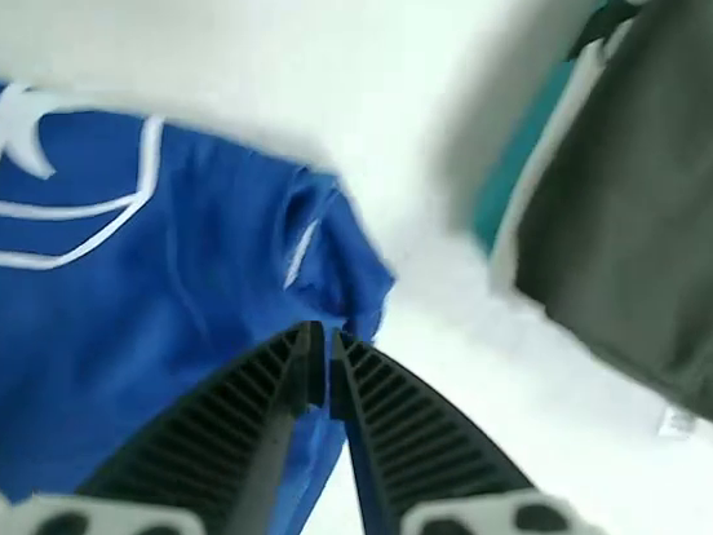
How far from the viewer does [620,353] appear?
19.3 cm

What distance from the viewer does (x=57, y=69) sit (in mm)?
206

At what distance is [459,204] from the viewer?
0.232 metres

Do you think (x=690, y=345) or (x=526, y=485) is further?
(x=690, y=345)

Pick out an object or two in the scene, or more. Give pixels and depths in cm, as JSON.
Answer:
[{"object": "teal garment", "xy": [517, 168], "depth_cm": 21.6}]

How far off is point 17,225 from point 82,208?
0.025m

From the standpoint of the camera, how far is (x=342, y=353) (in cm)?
12.2

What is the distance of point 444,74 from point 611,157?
71 mm

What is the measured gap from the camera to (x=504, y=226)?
0.199m

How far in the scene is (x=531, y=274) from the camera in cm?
19.1

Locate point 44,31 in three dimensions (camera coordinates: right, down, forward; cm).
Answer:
(-11.1, -8.4, 20.3)

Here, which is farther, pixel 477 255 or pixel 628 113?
pixel 477 255

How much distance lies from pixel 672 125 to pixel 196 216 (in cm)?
16.2

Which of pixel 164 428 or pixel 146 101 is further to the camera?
pixel 146 101

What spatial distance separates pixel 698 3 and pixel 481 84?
7.2 cm

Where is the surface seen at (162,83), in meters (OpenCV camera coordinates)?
(-0.071, -0.067, 0.211)

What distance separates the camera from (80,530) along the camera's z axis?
0.240 feet

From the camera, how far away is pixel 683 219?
0.186m
